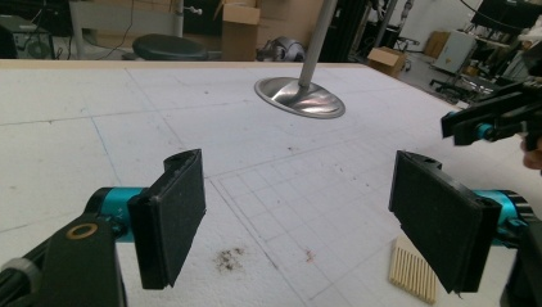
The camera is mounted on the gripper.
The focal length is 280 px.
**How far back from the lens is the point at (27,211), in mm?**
about 177 millimeters

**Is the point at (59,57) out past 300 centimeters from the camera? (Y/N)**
N

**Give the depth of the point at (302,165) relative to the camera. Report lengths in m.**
about 0.288 meters

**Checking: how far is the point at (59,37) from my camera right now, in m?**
about 1.808 meters

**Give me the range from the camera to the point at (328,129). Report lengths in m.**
about 0.373 meters

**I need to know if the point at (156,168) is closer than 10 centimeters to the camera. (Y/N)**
N

